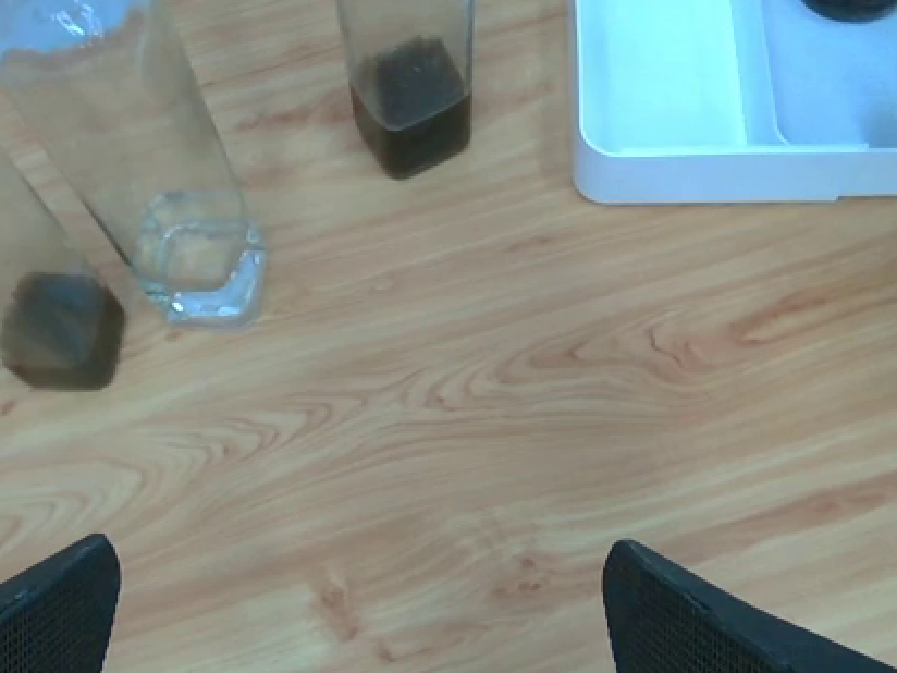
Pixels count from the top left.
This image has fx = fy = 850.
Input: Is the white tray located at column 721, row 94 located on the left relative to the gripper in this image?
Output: no
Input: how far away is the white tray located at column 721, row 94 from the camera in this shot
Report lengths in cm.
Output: ~46.5 centimeters
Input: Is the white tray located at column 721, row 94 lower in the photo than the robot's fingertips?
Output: no
